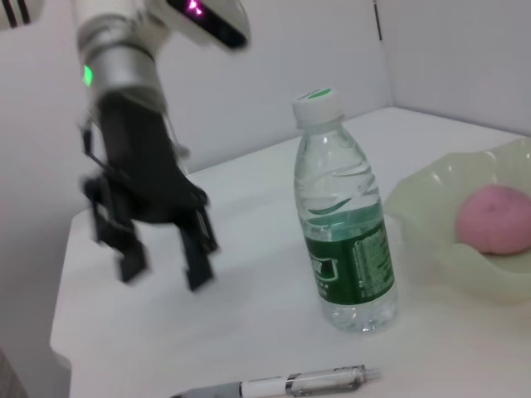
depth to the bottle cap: 13 in
